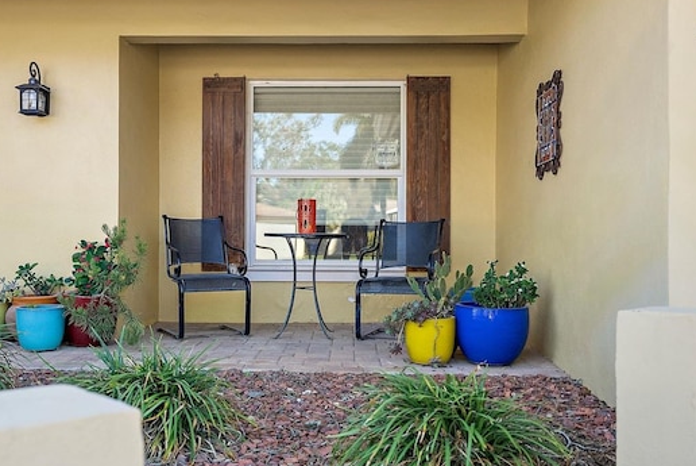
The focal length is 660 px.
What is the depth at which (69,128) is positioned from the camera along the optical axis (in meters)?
4.43

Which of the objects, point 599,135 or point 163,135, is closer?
point 599,135

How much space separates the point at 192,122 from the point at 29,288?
175cm

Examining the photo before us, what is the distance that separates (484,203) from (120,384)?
3.49 m

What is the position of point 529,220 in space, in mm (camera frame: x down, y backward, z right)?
(-78, -4240, 1155)

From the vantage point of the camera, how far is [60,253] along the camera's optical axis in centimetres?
444

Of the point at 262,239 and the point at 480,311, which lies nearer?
the point at 480,311

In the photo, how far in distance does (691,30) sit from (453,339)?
1.95m

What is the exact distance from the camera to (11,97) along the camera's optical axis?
4.42 meters

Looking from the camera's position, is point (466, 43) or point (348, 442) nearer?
point (348, 442)

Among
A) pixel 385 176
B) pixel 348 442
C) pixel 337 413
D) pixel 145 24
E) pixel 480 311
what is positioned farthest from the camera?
pixel 385 176

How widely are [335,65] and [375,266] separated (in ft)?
5.30

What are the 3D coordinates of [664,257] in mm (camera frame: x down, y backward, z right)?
(88, -2418, 1141)

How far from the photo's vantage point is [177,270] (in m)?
4.52

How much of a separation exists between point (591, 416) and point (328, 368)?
139cm

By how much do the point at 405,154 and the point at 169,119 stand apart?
1.88 meters

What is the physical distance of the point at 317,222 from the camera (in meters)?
5.21

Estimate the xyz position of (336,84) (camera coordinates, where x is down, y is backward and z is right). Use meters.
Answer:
(-1.18, -5.22, -0.09)

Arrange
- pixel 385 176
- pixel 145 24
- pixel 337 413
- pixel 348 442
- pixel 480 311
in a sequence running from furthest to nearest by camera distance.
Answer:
pixel 385 176 → pixel 145 24 → pixel 480 311 → pixel 337 413 → pixel 348 442

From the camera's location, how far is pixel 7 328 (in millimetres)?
3905

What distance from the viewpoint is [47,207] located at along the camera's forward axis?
14.6 ft

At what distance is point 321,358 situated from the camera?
12.6ft

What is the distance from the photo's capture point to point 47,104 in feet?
14.4
